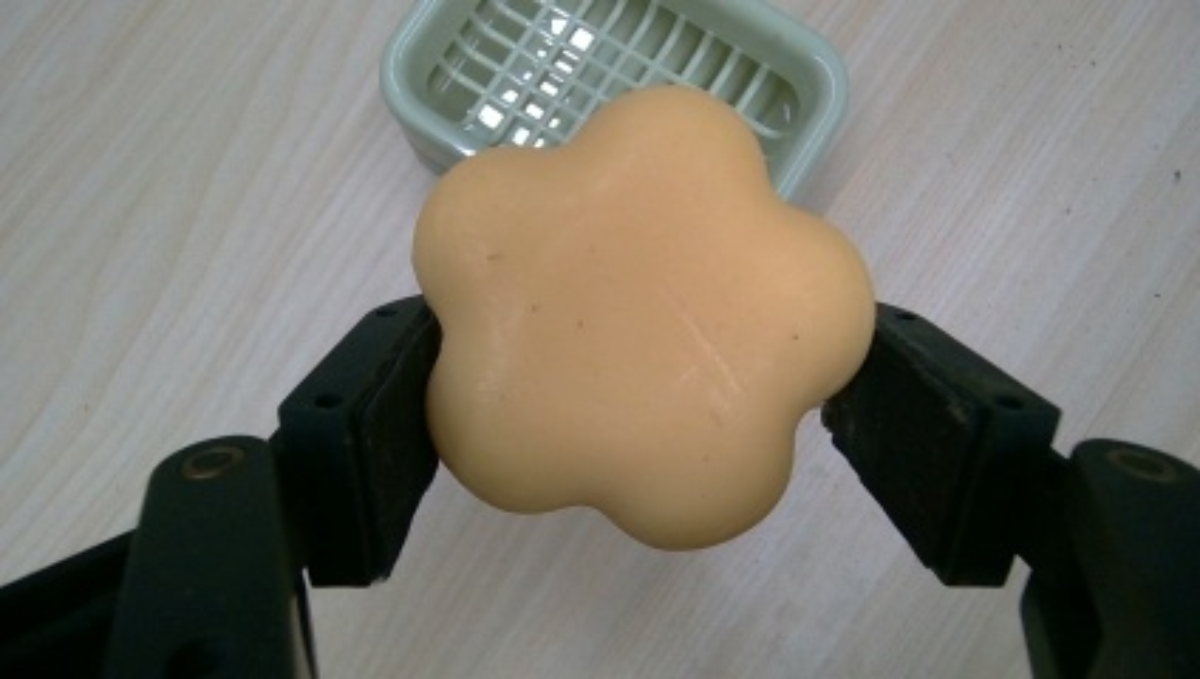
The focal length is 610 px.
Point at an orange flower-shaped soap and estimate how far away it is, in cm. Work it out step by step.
Pixel: (652, 304)
Edge pixels: (566, 146), (722, 537)
Apparent size = sqrt((722 - 566)^2 + (537 - 146)^2) = 421 px
Actual size: about 5.5 cm
Distance from the camera = focal length * actual size / apparent size = 610 * 5.5 / 421 = 8.0 cm
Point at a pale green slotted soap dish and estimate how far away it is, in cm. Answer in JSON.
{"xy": [502, 72], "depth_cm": 19.3}
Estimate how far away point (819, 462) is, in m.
0.191
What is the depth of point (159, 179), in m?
0.206
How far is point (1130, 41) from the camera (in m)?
0.206
